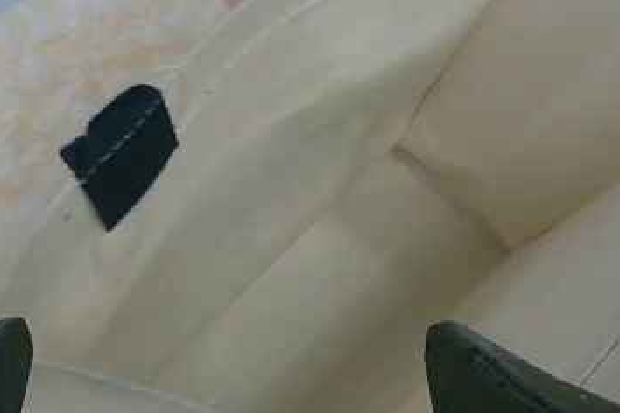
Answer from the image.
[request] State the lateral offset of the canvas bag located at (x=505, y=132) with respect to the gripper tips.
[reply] right: 16.3 cm
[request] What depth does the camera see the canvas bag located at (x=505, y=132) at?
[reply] 40.3 cm
